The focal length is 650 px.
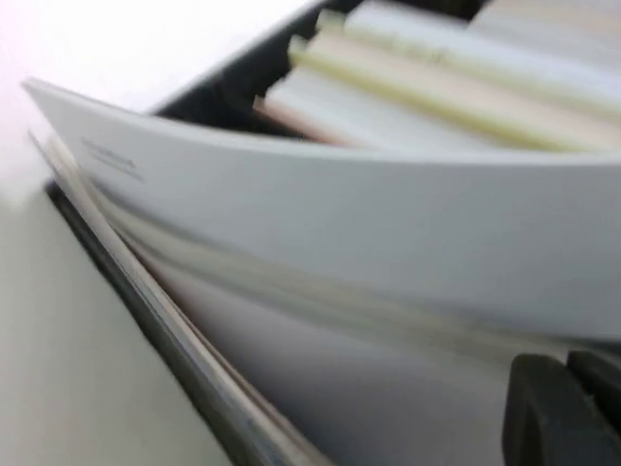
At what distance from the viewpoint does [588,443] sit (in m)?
0.083

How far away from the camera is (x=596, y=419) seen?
89 mm

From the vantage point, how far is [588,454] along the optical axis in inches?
3.17

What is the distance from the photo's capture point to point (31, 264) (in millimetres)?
312

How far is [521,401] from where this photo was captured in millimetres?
106

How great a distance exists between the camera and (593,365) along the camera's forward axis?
4.20 inches
